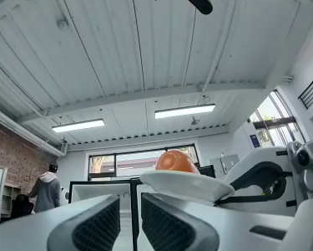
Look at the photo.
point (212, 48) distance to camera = 1777 mm
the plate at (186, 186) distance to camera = 121 mm
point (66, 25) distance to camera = 1043 mm
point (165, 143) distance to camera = 4050 mm
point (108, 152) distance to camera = 3854 mm
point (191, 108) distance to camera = 2348 mm
